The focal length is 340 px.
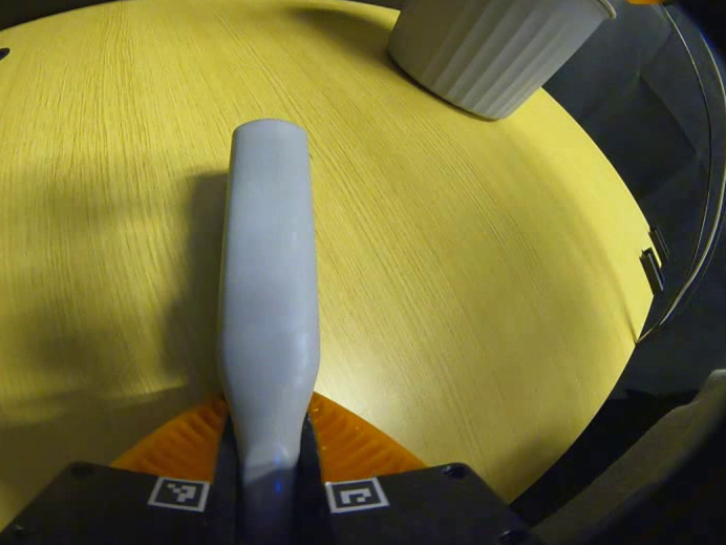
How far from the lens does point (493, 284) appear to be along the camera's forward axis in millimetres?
238

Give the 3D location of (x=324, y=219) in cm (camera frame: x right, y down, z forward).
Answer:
(-2.2, -3.4, 19.0)

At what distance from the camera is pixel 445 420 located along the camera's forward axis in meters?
0.186

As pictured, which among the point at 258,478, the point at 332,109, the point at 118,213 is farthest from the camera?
the point at 332,109

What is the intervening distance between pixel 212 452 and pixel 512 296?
0.230 m

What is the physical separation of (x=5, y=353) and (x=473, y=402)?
10.66 inches

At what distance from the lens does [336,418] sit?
0.396 feet

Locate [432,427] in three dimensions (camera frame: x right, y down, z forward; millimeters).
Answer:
(48, 104, 180)

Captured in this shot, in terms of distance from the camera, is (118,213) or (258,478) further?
(118,213)

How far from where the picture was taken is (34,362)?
0.313 feet

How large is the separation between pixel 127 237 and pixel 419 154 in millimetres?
217

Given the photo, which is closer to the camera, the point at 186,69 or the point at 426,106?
the point at 186,69

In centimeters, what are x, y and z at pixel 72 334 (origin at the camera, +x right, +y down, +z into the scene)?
(-13.0, 3.7, 11.0)

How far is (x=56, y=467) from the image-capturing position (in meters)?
0.082

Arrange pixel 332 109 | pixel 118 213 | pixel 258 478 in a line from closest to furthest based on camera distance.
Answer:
pixel 258 478, pixel 118 213, pixel 332 109

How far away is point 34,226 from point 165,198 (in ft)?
0.256

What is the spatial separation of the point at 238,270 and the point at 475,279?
0.563 ft

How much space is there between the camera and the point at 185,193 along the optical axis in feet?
0.510

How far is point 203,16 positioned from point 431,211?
31.8 cm

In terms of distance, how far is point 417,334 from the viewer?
0.195 meters

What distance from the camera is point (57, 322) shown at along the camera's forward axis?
107mm

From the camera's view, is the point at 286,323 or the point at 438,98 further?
the point at 438,98

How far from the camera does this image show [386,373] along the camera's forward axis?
0.178 meters
